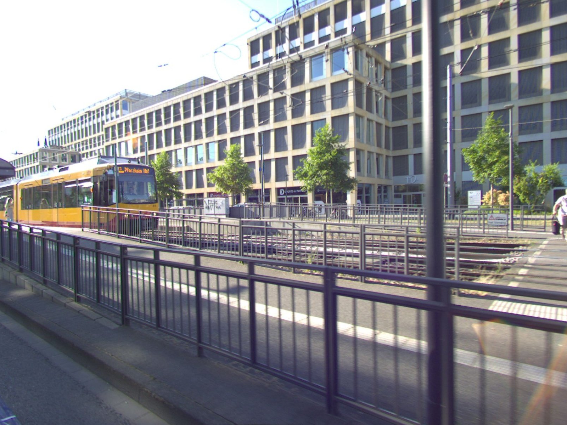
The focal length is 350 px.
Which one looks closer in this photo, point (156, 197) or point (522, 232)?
point (522, 232)

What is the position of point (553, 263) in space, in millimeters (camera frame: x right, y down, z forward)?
(5590, 1028, 7735)

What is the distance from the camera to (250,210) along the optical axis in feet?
62.8

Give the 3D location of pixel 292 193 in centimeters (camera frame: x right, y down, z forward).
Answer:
(112, -227, 4432)

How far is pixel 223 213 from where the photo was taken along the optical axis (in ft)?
79.5

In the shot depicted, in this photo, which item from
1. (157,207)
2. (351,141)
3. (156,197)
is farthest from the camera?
(351,141)

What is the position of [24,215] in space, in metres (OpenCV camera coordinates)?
(-16.14, 0.16, 21.04)

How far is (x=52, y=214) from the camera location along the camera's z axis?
1807 cm

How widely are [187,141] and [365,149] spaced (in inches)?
1166

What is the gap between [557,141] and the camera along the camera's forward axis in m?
37.5

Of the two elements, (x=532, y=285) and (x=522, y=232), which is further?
(x=522, y=232)

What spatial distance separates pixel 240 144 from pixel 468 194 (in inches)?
1121

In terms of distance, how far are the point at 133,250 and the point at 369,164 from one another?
1482 inches

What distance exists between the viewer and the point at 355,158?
129 ft

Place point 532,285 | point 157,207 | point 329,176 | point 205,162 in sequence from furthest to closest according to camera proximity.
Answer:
1. point 205,162
2. point 329,176
3. point 157,207
4. point 532,285

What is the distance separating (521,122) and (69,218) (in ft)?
142

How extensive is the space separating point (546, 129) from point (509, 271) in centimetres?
3893

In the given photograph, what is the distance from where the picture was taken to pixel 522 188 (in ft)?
97.8

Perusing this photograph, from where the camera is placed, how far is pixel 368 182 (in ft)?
137

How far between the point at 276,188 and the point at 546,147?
2883 cm

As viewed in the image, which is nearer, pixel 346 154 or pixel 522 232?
pixel 522 232

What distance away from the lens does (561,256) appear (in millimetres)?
8657

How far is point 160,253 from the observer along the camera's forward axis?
8821 mm
